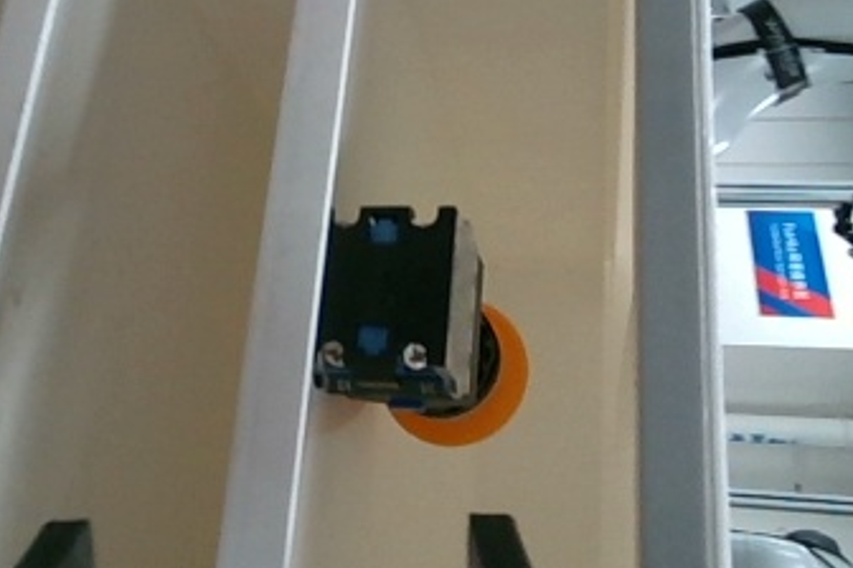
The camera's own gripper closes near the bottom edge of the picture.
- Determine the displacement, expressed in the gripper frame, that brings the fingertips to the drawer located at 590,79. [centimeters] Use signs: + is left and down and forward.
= (-7.3, -8.3, 9.5)
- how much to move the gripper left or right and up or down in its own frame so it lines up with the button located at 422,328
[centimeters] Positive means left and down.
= (-2.5, -3.5)
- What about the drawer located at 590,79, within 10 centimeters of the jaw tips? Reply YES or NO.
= NO
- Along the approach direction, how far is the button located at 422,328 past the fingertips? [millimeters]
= 22
